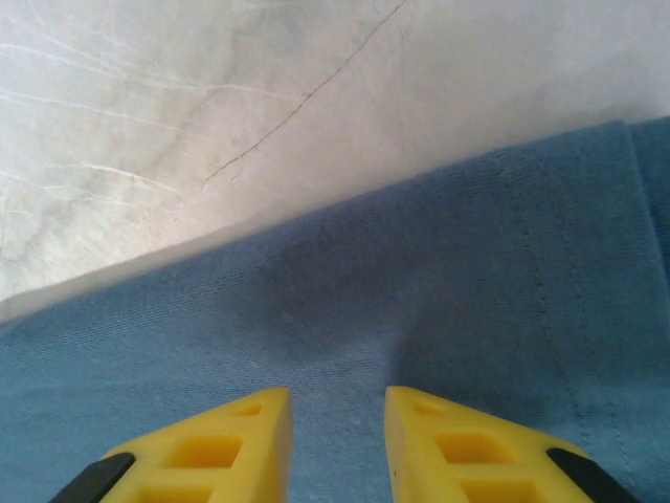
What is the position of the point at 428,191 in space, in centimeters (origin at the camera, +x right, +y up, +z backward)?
(1.9, 1.2, -7.9)

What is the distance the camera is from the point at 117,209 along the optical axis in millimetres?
106

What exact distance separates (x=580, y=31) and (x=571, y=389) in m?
0.067

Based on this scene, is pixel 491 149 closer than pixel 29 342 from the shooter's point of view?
Yes

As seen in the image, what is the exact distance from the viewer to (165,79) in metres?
0.089

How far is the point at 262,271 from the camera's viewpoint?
95mm

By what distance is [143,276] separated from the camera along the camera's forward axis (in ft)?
0.360

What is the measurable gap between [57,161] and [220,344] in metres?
0.063

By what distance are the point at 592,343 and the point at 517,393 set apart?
0.018 meters

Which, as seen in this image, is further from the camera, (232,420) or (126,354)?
(126,354)

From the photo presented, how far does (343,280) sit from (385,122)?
0.034 metres

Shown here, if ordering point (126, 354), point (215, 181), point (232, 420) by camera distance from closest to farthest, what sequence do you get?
point (232, 420), point (215, 181), point (126, 354)

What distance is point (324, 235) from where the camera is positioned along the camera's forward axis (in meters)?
0.088

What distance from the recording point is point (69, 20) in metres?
0.090

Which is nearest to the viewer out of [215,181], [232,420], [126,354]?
[232,420]

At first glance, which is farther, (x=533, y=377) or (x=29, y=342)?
(x=29, y=342)

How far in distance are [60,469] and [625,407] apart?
175 millimetres

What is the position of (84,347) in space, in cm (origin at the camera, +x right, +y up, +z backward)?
(-7.1, -2.7, -11.8)

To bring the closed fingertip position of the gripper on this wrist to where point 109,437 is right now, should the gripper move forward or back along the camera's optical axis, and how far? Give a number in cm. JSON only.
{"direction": "forward", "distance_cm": 3.8}

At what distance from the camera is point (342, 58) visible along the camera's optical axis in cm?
7.7

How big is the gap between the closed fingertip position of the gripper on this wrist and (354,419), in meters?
0.014

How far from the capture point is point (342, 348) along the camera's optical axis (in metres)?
0.097

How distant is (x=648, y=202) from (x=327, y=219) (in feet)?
0.190

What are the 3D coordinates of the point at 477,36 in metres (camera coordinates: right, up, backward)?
(0.025, 0.037, -0.070)

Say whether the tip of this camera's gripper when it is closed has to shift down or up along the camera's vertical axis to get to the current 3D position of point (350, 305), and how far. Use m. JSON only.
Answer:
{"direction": "up", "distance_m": 0.023}

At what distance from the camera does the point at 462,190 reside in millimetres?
77

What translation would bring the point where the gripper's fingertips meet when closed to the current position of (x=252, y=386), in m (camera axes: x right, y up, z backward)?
(-0.022, 0.000, -0.015)
